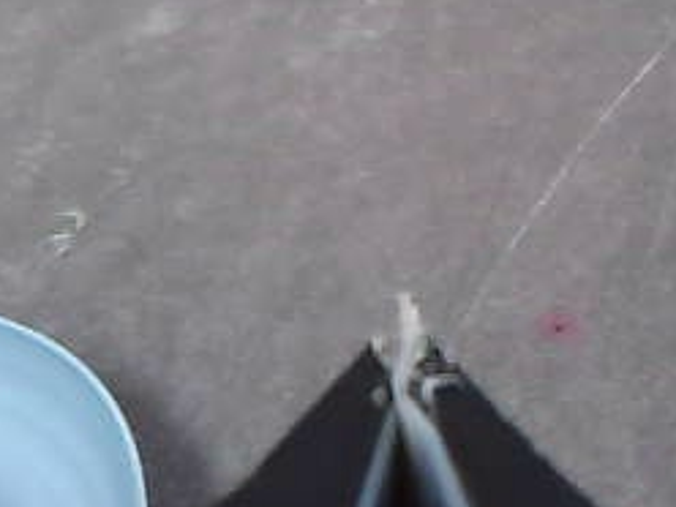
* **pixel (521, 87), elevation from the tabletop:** 0 cm
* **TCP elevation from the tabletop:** 12 cm
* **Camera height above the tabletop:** 22 cm
